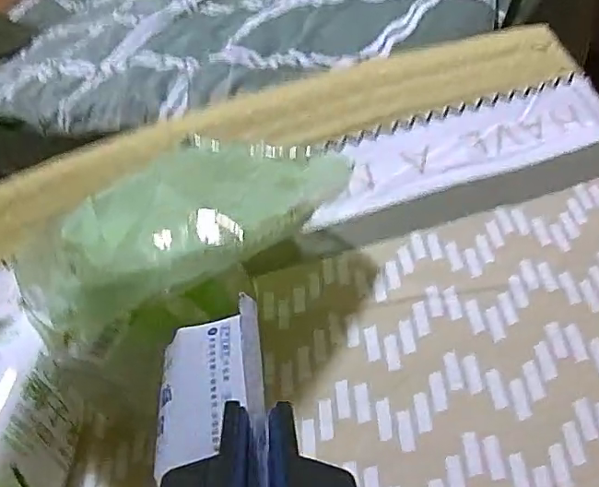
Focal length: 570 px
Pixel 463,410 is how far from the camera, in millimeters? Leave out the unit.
189
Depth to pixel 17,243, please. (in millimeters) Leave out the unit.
345
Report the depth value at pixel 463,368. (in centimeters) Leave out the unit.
20.1
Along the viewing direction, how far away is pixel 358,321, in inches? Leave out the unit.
9.1
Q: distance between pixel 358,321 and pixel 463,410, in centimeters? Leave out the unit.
6.1
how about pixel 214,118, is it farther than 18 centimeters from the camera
Yes.
